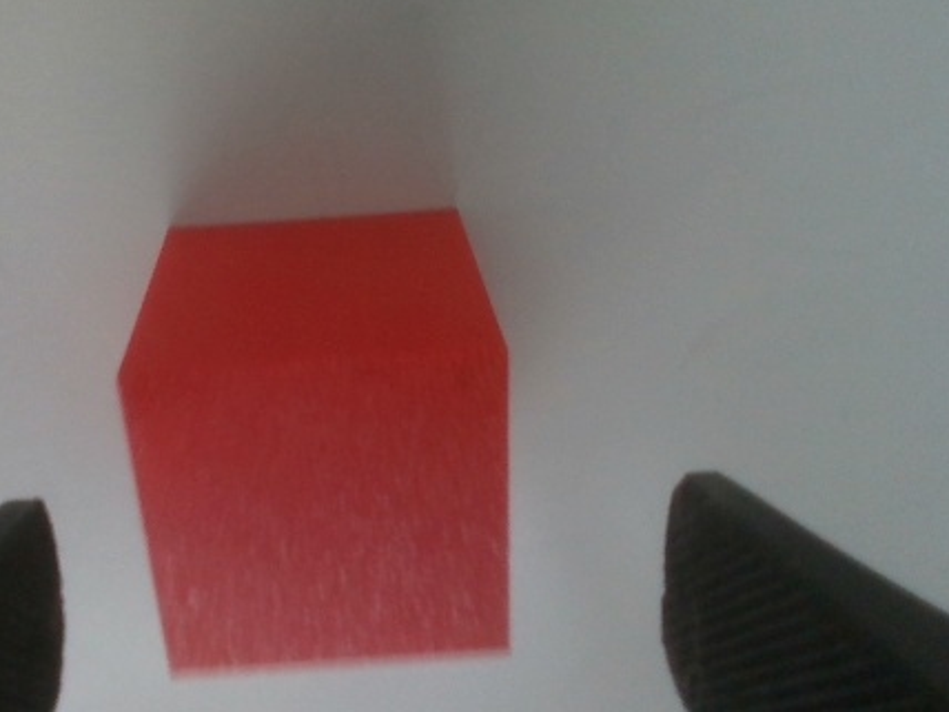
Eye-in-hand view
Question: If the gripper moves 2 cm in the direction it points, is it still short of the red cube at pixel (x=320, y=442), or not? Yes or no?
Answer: No

